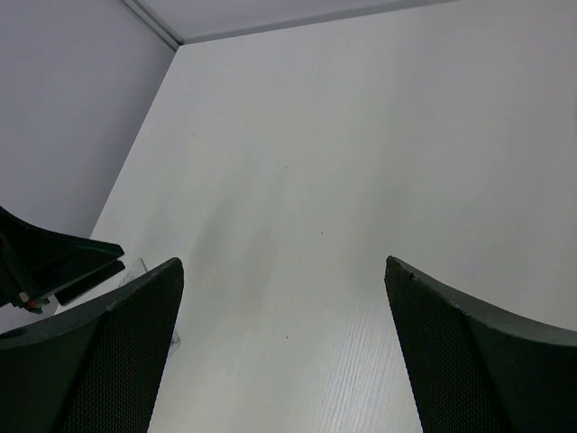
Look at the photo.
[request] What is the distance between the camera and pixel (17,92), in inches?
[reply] Roughly 25.7 in
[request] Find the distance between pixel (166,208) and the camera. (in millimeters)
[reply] Roughly 645 mm
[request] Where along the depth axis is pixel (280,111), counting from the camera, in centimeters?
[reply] Roughly 57.5 cm
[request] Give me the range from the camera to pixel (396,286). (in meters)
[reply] Roughly 0.135 m
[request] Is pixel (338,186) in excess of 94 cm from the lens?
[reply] No
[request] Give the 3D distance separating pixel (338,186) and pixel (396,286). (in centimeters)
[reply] Roughly 34.1 cm
